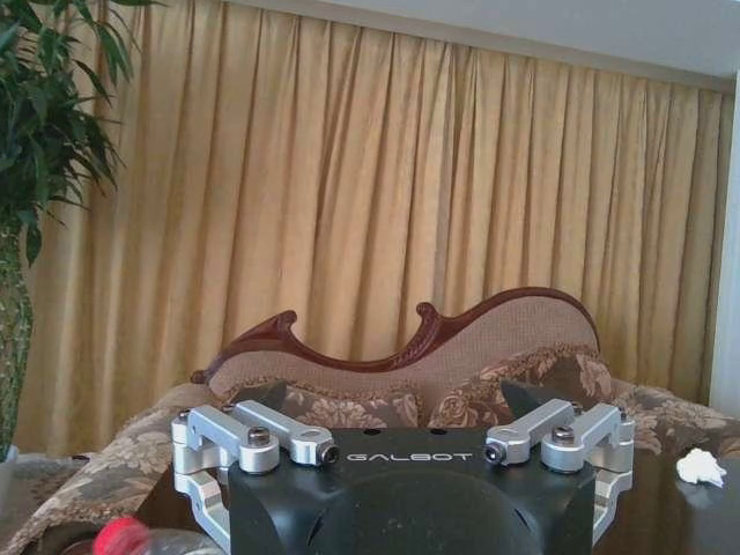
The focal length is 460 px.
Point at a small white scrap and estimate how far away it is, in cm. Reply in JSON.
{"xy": [697, 467], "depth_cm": 64.4}
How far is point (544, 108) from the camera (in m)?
2.575
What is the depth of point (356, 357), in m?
2.409
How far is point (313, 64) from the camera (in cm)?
232.3
